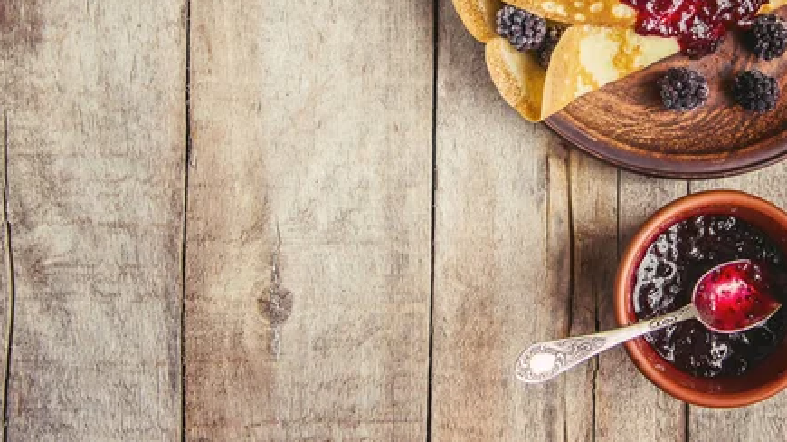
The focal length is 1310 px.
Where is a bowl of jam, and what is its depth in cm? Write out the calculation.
Pixel: (677, 278)
Edge pixels: (686, 198), (758, 401)
Apparent size = sqrt((758 - 686)^2 + (401 - 198)^2) = 215 px
Real size: about 10.8 cm
Depth = focal length * real size / apparent size = 1310 * 10.8 / 215 = 65.8 cm
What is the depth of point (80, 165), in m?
0.692
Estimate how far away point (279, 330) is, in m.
0.693
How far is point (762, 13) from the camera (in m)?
0.662
